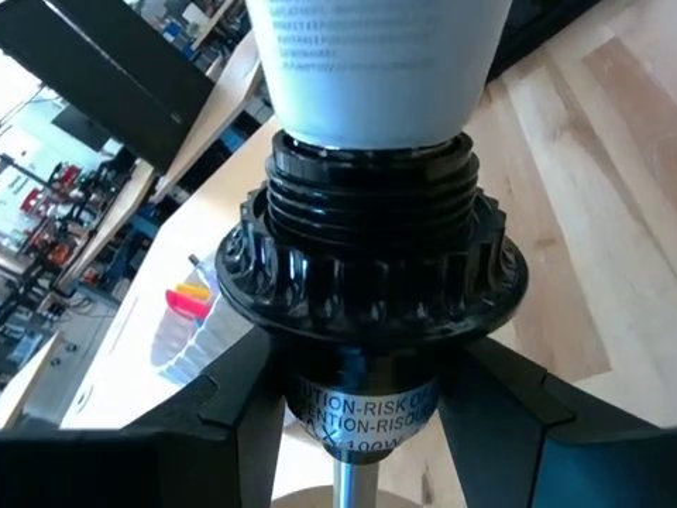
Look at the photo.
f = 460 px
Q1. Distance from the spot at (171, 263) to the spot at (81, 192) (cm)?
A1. Roughly 318.0 cm.

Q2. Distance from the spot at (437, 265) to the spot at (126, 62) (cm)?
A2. Roughly 296.1 cm.

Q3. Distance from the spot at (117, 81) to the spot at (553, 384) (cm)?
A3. Roughly 281.8 cm.

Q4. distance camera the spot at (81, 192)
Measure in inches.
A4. Roughly 147.3 in.

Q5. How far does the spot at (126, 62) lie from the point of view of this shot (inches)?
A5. Roughly 100.1 in.

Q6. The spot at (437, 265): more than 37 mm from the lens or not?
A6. Yes.

